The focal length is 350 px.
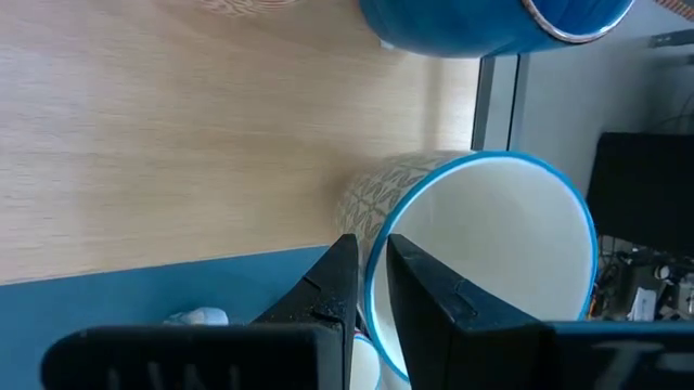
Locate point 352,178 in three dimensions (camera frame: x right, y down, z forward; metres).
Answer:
(0.004, -0.011, 0.213)

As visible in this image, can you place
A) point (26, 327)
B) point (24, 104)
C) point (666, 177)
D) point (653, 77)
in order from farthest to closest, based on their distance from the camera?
point (653, 77) > point (666, 177) > point (26, 327) > point (24, 104)

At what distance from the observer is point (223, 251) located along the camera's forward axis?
18.5cm

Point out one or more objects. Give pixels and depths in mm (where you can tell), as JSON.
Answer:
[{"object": "patterned cream mug", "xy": [476, 260]}, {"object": "blue mug", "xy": [476, 22], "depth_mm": 129}]

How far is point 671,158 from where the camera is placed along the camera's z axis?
5.719 ft

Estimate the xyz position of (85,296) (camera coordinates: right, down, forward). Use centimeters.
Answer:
(-12.5, 4.8, 16.7)

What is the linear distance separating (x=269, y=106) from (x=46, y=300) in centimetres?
13.8

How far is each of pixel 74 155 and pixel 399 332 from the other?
0.15 m

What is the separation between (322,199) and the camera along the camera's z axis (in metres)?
0.21

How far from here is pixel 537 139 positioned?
5.785 ft

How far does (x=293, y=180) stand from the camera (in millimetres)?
196

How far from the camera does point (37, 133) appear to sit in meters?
0.14

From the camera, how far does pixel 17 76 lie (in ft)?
0.44

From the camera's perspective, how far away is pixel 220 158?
6.90 inches

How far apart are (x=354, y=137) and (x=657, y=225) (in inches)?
89.95

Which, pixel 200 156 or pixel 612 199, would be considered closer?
pixel 200 156

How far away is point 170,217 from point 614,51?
2.50 meters

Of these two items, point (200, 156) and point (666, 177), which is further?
point (666, 177)
